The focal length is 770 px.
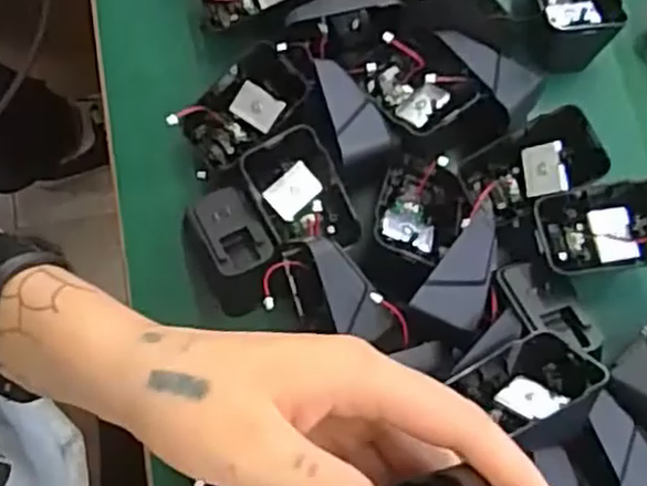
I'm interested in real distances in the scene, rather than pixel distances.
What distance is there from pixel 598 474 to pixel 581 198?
0.451 feet

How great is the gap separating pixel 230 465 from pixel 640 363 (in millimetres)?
235

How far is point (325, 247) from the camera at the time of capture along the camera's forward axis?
14.59 inches

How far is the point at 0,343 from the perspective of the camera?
0.962 ft

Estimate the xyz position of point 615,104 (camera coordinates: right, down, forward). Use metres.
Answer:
(0.174, -0.081, 0.478)

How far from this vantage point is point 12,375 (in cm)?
30.4

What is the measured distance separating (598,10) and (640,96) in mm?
62

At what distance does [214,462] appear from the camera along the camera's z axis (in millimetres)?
227

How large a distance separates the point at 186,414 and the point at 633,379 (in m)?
0.24

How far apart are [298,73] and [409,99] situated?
6.5 centimetres

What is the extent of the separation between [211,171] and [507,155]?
0.16m

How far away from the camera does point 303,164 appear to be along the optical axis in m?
0.42

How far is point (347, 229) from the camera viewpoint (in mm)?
414

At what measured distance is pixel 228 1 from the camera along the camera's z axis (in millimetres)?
464

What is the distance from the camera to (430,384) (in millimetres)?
242

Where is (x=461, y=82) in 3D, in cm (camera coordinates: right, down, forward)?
(7.3, -8.5, 42.6)

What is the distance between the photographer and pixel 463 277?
0.38 m

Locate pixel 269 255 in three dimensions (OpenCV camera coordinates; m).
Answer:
(-0.028, 0.007, 0.391)
